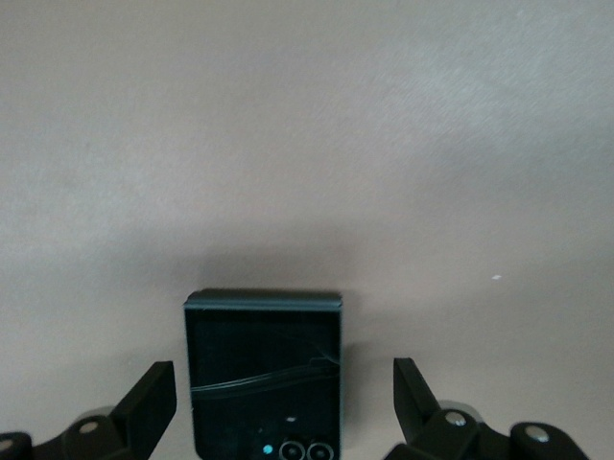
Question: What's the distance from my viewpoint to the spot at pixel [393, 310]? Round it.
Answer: 7 inches

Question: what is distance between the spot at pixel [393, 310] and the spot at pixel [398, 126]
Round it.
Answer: 3 inches

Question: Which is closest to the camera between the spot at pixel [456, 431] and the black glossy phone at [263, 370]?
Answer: the spot at pixel [456, 431]

